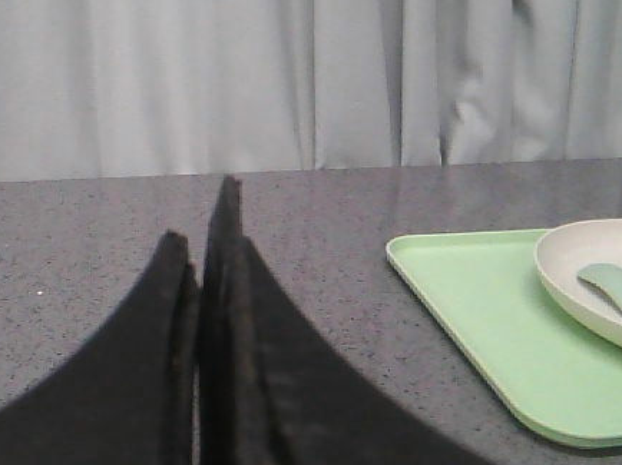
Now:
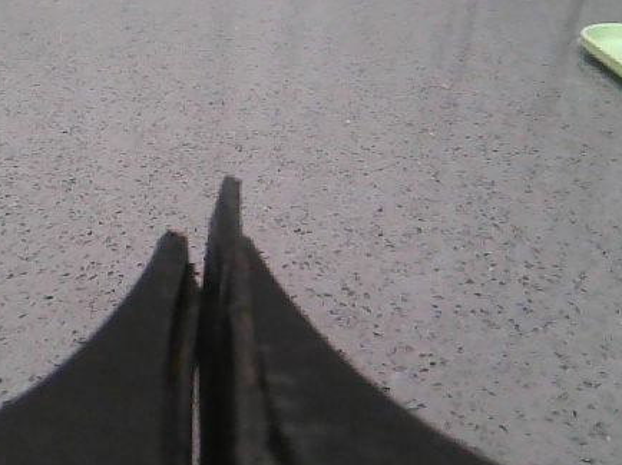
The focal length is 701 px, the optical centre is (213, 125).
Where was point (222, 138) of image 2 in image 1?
hidden
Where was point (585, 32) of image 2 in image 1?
[389, 246]
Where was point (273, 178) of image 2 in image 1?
hidden
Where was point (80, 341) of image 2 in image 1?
out of view
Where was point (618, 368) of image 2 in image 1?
out of view
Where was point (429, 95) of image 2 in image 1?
hidden
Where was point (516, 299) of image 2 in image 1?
out of view
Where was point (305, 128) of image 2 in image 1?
hidden
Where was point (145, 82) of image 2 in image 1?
[18, 332]
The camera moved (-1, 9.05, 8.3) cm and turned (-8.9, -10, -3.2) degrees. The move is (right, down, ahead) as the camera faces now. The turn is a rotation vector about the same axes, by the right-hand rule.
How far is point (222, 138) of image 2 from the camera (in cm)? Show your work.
Match in image 1: hidden, so can't triangulate
Depth by eye ≈ 38.2 cm
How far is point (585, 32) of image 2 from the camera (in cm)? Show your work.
Match in image 1: (389, 246)
Lens distortion: small
With the camera's turn undone = (389, 246) rotated by (8.9, 10, 3.2) degrees = (518, 153)
Parallax in y = 153 - 32 = 121 px
Pixels from centre = 153 - 125 = 28 px
Depth = (focal length · move down - pixels from centre · move ahead) / parallax = (701 · 9.05 - 28 · 8.3) / 121 = (6344.05 - 232.4) / 121 = 6111.65 / 121 = 50.5 cm
